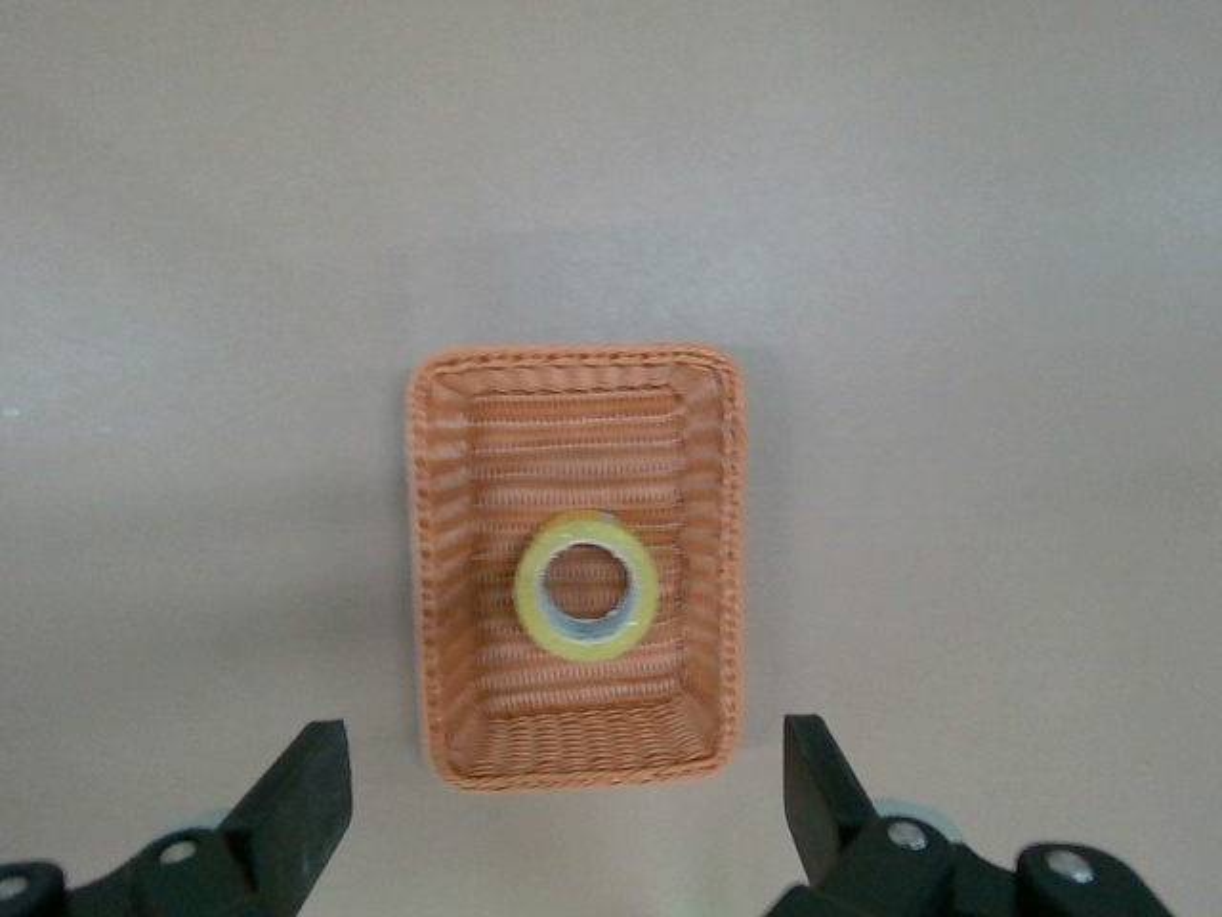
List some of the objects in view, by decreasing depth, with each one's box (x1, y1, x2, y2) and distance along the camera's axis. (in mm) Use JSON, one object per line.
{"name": "orange woven basket", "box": [407, 344, 745, 791], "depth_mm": 591}
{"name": "yellow tape roll", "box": [514, 510, 659, 661], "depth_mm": 580}

